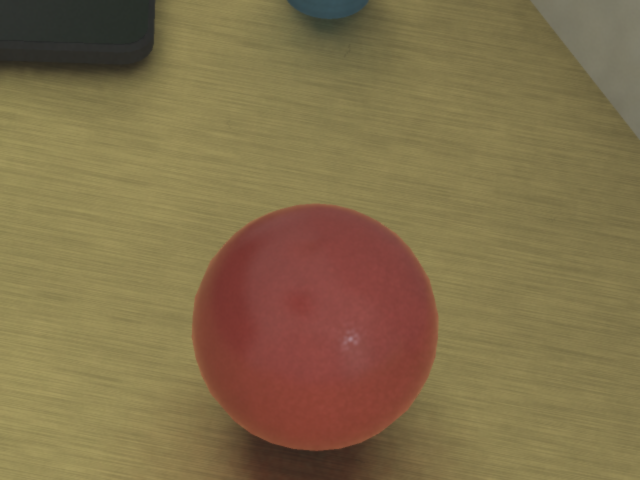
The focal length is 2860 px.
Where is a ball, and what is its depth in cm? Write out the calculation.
Pixel: (315, 327)
Edges: (228, 414), (402, 240)
Span in the image = √((402 − 228)² + (414 − 240)²) = 246 px
Real span ≈ 6.6 cm
Distance = focal length × real span ÷ span in the image = 2860 × 6.6 ÷ 246 = 76.7 cm
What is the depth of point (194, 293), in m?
0.825
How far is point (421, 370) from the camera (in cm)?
76.0
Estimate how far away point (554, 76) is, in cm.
89.7
